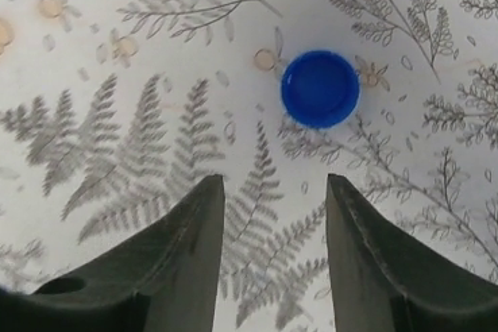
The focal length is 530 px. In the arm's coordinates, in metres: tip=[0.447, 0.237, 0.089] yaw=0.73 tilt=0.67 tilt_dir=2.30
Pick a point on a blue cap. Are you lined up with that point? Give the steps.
Blue cap: at (320, 81)
Where the gripper would land if lowered straight down: (277, 128)
Error right in the picture ≈ 0.016 m
Error up in the picture ≈ 0.021 m
Picture right, in the arm's axes = (cos(yaw), sin(yaw)) = (cos(0.73), sin(0.73)) = (0.745, 0.667)
Picture up, in the arm's axes = (-sin(yaw), cos(yaw)) = (-0.667, 0.745)
Move = error right × picture right + error up × picture up = 0.016 × (0.745, 0.667) + 0.021 × (-0.667, 0.745) = (-0.002, 0.026) m
Goal = tip + move = (0.447, 0.237) + (-0.002, 0.026) = (0.445, 0.263) m
Distance to move = √((-0.002)² + 0.026²) = 0.026 m
Lined up (within 0.02 m)? 0.026 ≥ 0.02, so no
